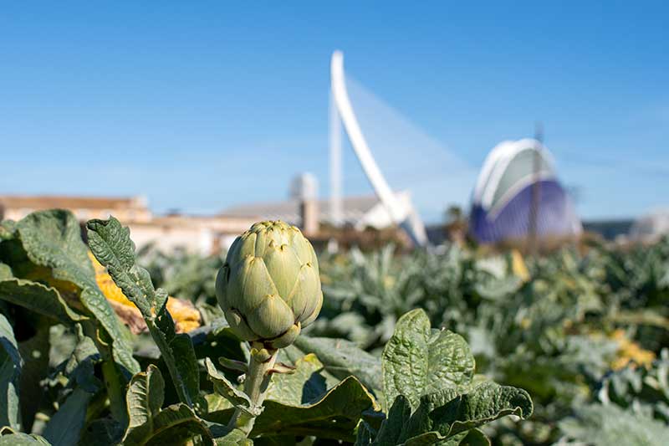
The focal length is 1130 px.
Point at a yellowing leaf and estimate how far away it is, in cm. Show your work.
Pixel: (133, 312)
Opposite edges: (95, 281), (197, 327)
Size in the image = sqrt((197 - 95)^2 + (327 - 281)^2) = 112 px
Actual size: about 11.0 cm
Depth = focal length * actual size / size in the image = 1130 * 11.0 / 112 = 111.0 cm
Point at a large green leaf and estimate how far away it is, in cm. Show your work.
Pixel: (147, 302)
Opposite edges: (99, 220), (199, 396)
Size in the image = sqrt((199 - 99)^2 + (396 - 220)^2) = 202 px
Actual size: about 17.0 cm
Depth = focal length * actual size / size in the image = 1130 * 17.0 / 202 = 95.1 cm
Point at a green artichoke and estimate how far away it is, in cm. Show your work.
Pixel: (269, 284)
Opposite edges: (266, 345), (274, 221)
Size in the image = sqrt((274 - 266)^2 + (345 - 221)^2) = 124 px
Actual size: about 10.0 cm
Depth = focal length * actual size / size in the image = 1130 * 10.0 / 124 = 91.1 cm
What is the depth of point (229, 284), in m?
0.919
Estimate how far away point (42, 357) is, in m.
1.118
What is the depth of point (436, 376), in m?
0.996
